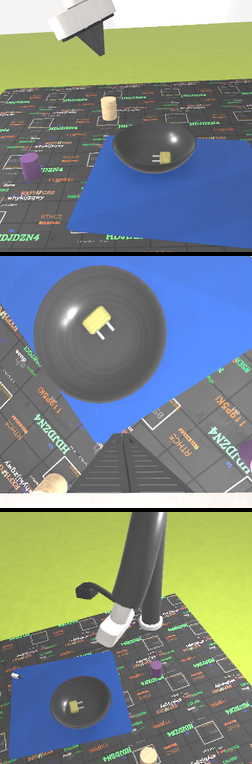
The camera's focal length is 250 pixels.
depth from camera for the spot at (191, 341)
Maybe 36.8 cm.
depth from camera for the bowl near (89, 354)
Maybe 38.4 cm.
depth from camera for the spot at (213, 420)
Maybe 37.6 cm.
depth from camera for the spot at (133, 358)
Maybe 37.1 cm.
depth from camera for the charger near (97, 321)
Maybe 35.9 cm.
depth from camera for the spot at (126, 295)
Maybe 35.4 cm.
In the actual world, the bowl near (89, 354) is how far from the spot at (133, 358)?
That's roughly 6.8 cm.
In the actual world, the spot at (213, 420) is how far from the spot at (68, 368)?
Roughly 22.2 cm.
